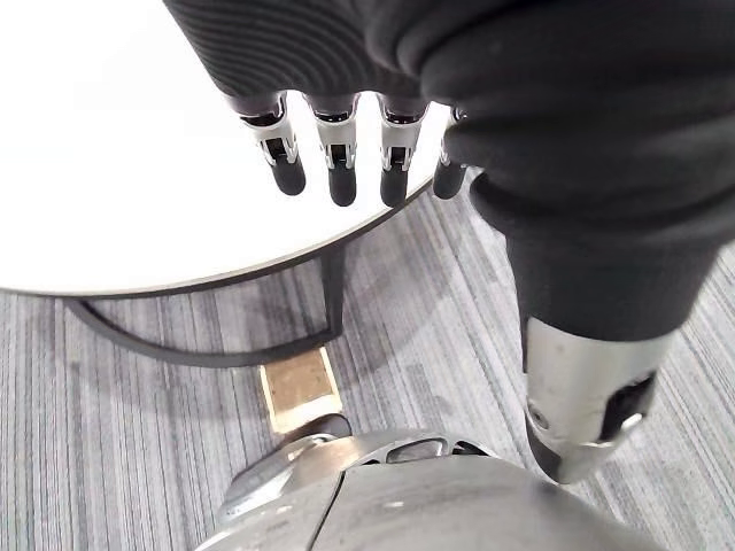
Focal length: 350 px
Looking at the wooden block seen at column 300, row 387, how wide is it in cm?
For the wooden block seen at column 300, row 387, the width is 11.1 centimeters.

Depth of the wooden block seen at column 300, row 387 from the viewer in cm?
Seen from the camera, the wooden block seen at column 300, row 387 lies at a depth of 55.6 centimeters.

